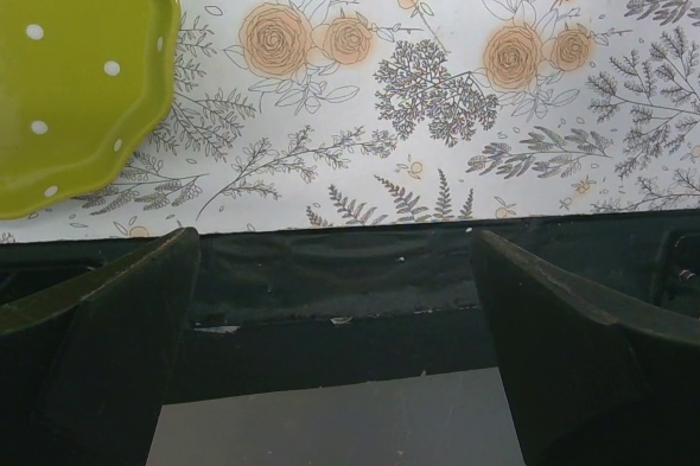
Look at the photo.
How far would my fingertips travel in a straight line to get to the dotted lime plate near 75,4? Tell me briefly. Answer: My estimate: 18.4 centimetres.
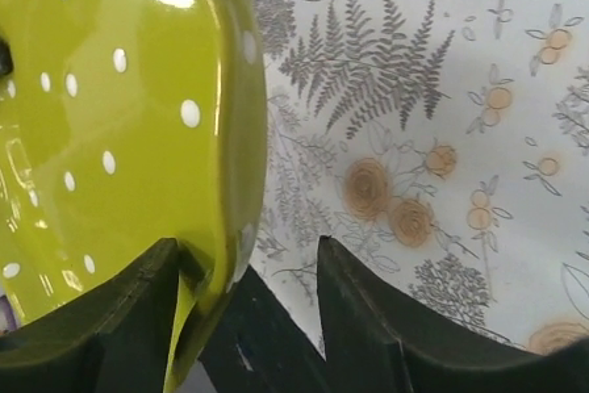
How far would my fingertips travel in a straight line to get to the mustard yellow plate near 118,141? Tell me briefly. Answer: My estimate: 5.4 centimetres.
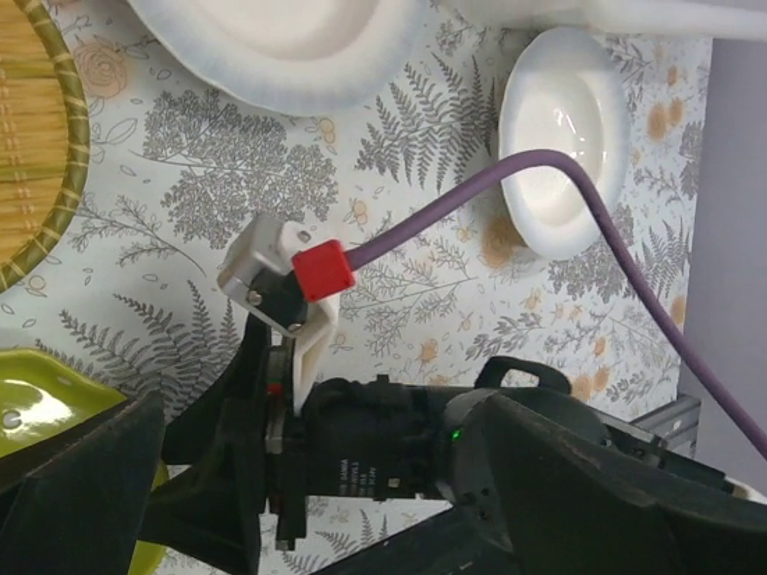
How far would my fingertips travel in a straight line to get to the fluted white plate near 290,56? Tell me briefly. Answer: My estimate: 24.4 centimetres.
